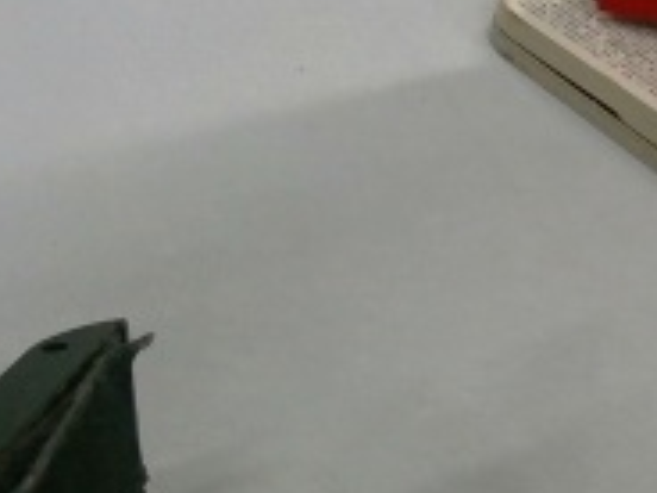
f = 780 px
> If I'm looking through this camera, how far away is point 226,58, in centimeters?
Approx. 17.4 cm
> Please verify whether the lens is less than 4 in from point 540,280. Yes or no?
No
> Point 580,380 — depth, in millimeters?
Approx. 135 mm
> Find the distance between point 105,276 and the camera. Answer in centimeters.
Approx. 13.8 cm
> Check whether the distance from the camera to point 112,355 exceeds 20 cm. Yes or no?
No
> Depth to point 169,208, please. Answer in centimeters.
Approx. 14.8 cm
